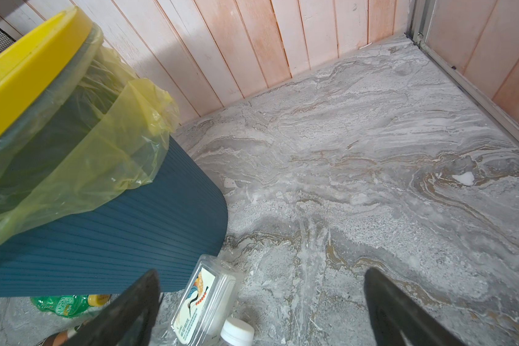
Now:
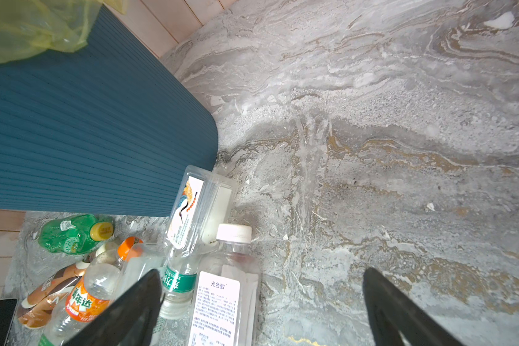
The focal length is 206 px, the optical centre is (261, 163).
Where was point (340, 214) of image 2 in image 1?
[334, 327]
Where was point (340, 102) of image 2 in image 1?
[338, 214]
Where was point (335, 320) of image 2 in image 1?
out of view
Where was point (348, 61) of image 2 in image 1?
[346, 178]
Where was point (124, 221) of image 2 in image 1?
hidden
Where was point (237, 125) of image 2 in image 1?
[246, 212]
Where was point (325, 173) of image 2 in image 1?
[323, 282]
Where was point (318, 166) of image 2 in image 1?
[317, 272]
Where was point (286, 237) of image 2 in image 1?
[283, 341]
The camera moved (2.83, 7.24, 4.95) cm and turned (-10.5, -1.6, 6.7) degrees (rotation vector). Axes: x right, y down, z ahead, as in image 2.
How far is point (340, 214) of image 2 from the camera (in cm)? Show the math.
In image 1: (334, 327)
Lens distortion: small, but non-square pixels can throw off triangulation
Depth ≈ 21.9 cm
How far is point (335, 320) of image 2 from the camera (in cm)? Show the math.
In image 1: out of view, so can't triangulate
Depth ≈ 19.4 cm
